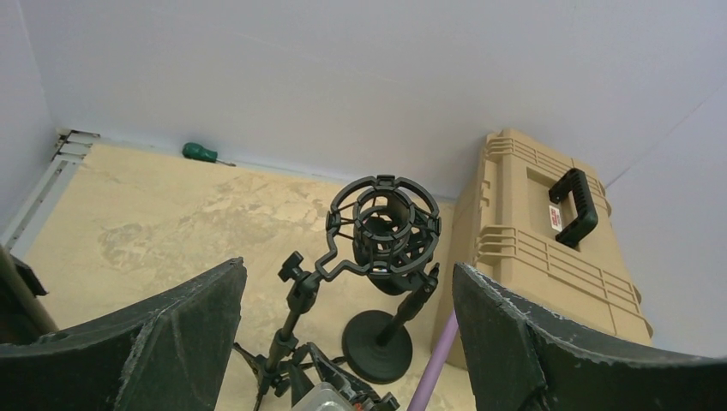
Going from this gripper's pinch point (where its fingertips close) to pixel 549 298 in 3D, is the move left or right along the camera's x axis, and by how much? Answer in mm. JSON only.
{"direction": "right", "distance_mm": 222}

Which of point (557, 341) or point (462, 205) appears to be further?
point (462, 205)

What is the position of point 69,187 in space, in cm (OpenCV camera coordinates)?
(-45.6, -3.3, 55.5)

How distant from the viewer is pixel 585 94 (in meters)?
0.713

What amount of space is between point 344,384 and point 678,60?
0.827 m

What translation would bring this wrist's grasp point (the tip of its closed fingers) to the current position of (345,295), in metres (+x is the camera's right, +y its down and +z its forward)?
(-0.031, 0.116, 0.447)

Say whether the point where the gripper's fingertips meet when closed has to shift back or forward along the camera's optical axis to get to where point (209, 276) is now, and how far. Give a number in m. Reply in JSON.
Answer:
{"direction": "back", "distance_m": 0.029}

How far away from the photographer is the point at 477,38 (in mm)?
604

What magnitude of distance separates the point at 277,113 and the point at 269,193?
0.148 metres

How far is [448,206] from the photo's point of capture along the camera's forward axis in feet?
2.789

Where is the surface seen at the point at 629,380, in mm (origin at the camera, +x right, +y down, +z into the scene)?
(36, 24, 50)

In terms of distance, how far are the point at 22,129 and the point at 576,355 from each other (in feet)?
2.444

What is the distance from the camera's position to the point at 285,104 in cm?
65.6

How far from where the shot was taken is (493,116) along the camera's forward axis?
726 mm

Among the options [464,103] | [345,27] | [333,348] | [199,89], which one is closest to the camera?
[333,348]

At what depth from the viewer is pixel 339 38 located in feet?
1.900

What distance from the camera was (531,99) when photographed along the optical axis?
707 millimetres

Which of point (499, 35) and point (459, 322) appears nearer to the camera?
point (459, 322)

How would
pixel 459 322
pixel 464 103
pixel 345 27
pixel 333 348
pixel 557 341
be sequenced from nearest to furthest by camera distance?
pixel 557 341 → pixel 459 322 → pixel 333 348 → pixel 345 27 → pixel 464 103

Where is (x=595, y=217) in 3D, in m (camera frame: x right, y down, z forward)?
(0.313, 0.013, 0.506)

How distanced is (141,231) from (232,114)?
0.252m

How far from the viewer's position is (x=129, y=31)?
0.535 metres

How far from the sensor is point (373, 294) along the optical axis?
0.616 metres

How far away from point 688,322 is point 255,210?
0.876 meters

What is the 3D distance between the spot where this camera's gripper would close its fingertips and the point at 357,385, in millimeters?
187

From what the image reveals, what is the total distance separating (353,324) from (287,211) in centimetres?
24.4

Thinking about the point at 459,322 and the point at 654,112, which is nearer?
the point at 459,322
